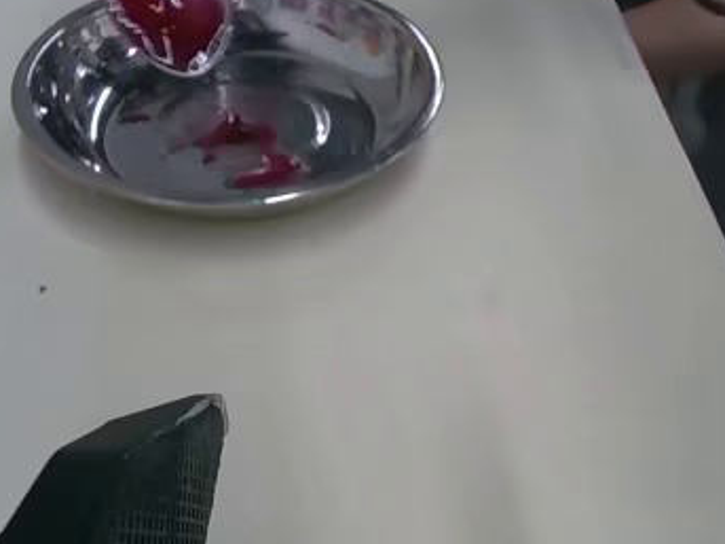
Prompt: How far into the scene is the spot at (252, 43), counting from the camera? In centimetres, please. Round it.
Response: Around 33 centimetres.

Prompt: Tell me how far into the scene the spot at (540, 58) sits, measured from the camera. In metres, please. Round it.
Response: Its depth is about 0.34 metres.

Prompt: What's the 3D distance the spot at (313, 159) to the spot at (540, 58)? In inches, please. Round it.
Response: Somewhere around 5 inches.

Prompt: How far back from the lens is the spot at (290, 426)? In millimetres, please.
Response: Roughly 212 millimetres from the viewpoint.

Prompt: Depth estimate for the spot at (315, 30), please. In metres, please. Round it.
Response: Approximately 0.33 metres.

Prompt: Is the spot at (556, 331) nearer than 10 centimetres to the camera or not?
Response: no

